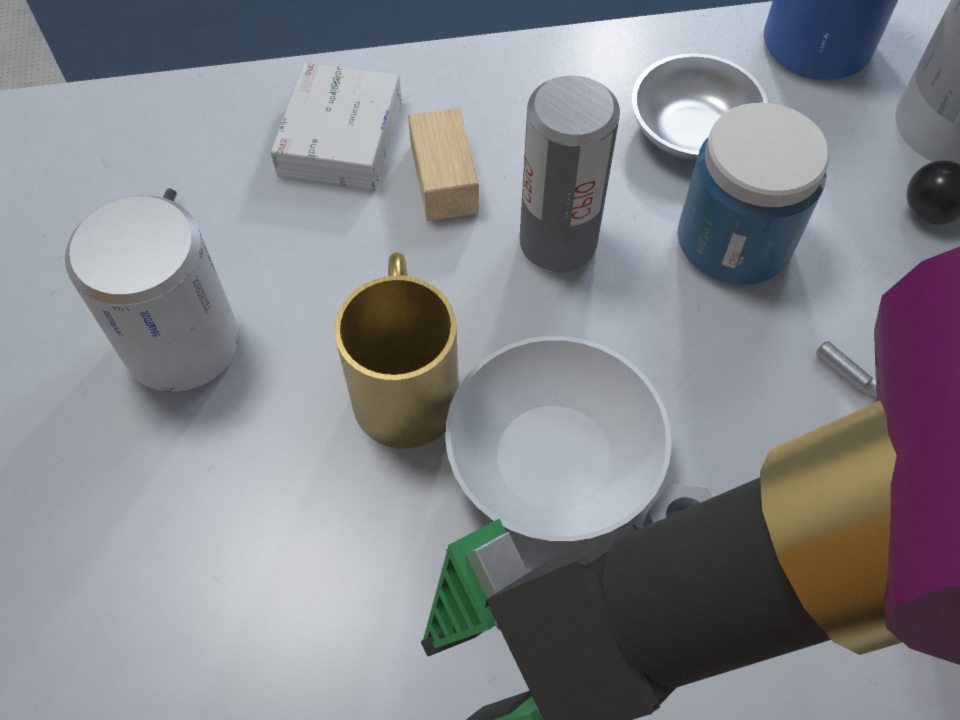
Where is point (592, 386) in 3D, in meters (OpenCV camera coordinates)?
(0.069, 0.016, 0.614)

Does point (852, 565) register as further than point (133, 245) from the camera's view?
No

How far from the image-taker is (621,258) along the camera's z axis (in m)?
0.679

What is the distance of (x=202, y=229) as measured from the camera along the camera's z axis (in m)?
0.691

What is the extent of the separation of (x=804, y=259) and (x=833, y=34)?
0.562ft

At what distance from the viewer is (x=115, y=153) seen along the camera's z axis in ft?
2.376

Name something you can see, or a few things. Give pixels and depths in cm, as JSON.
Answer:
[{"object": "block", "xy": [444, 164], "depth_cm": 67.7}, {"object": "jar", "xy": [753, 192], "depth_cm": 58.7}]

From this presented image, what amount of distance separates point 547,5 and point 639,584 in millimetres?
1020

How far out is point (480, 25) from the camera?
122.2cm

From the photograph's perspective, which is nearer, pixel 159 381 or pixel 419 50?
pixel 159 381

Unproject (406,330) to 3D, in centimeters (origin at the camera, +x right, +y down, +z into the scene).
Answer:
(-4.5, -1.8, 61.2)

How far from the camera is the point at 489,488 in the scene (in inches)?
22.97

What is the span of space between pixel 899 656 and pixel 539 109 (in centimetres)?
36.3

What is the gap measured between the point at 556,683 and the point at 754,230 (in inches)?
13.85

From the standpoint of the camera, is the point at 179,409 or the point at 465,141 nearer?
the point at 179,409

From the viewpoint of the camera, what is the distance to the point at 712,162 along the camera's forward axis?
1.966ft

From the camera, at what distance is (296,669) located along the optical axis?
0.546m

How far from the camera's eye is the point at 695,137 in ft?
2.383
